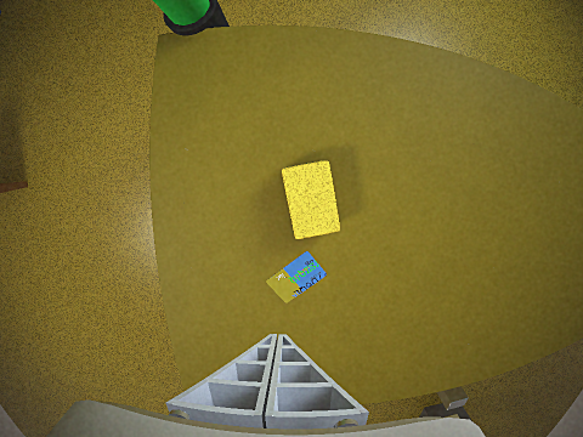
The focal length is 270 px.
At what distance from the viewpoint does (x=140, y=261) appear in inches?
45.96

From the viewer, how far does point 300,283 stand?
439 mm

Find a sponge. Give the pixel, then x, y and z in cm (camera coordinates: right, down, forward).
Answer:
[311,199], at (2.7, -2.5, 36.8)

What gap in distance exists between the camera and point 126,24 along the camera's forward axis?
0.905 metres

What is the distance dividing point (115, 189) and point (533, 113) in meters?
1.494

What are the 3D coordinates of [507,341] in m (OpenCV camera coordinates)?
(0.551, 0.315, 0.496)

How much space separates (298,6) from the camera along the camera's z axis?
36.32 inches

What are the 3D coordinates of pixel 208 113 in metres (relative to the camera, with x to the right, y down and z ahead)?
(-0.125, -0.157, 0.376)

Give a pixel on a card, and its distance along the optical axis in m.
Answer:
[296, 277], 0.436 m

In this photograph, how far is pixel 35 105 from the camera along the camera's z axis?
3.152ft

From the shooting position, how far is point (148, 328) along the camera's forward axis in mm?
1256

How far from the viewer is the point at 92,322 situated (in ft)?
4.121

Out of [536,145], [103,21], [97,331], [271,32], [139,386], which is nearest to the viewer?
[271,32]

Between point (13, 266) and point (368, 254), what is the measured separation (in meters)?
2.203

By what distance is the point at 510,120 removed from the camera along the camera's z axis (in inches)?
14.89

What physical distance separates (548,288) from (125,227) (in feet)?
5.226

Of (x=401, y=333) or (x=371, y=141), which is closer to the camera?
(x=371, y=141)

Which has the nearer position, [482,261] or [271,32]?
[271,32]

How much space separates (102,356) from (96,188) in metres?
1.099
